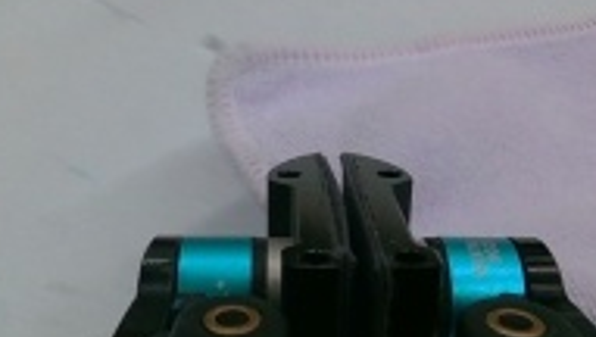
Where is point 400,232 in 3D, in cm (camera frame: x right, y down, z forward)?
(1.3, 0.8, 8.7)

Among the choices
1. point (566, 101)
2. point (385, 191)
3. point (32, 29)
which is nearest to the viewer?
point (385, 191)

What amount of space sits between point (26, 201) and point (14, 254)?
0.016 meters

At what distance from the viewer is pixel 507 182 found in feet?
0.586

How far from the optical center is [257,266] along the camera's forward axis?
0.278ft

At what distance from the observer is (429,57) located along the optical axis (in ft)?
0.673

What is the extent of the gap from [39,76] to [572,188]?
0.159 metres

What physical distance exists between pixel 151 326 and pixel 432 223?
106 millimetres

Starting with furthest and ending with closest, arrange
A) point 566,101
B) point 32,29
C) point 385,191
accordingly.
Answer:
point 32,29 > point 566,101 > point 385,191

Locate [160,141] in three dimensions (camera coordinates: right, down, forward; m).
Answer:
(-0.039, -0.007, 0.193)

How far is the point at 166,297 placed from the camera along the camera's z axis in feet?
0.269

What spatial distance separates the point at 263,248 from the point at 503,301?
30 mm

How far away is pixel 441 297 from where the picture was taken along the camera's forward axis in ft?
0.271

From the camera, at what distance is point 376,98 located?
0.639 ft

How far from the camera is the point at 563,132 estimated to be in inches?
7.36

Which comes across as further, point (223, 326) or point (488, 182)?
point (488, 182)

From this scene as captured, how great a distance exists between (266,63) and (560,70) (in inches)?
3.34

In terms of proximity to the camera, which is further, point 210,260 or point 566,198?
point 566,198

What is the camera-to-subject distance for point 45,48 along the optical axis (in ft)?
0.710

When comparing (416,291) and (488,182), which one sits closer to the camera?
(416,291)

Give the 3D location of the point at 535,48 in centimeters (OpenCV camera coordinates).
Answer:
(7.0, -3.6, 20.5)

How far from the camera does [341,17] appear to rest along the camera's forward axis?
21.7 centimetres
